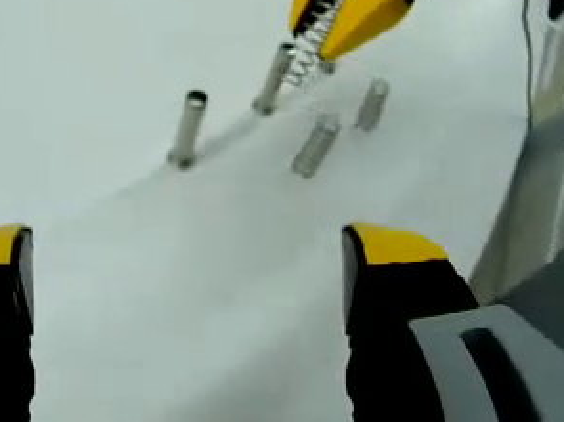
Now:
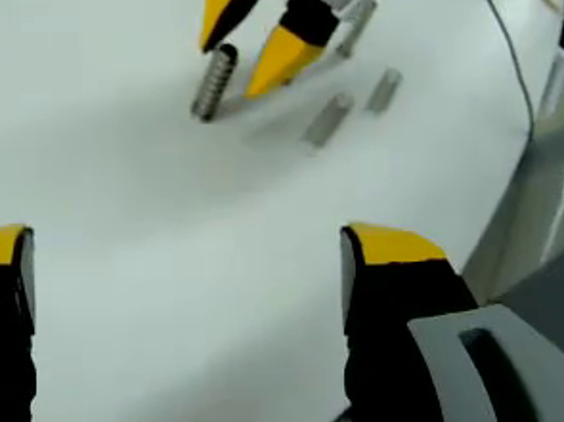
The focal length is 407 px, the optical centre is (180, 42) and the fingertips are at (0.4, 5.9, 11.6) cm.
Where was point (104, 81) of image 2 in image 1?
[82, 133]
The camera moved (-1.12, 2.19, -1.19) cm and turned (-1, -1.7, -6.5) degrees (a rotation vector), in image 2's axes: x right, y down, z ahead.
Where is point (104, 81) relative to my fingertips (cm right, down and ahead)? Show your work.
Same point in image 1: (82, 133)
Lens distortion: too large to triangulate
Depth by eye ≈ 26.4 cm
Right of the camera = (x − centre x) × depth / focal length = (104 − 180) × 26.4 / 407 = -4.9 cm
Down from the camera = (y − centre y) × depth / focal length = (81 − 42) × 26.4 / 407 = 2.5 cm
From the fingertips = (right, down, depth) − fingertips = (-4.9, 2.5, 26.4) − (0.4, 5.9, 11.6) = (-5.3, -3.4, 14.8) cm
Between the fingers? no
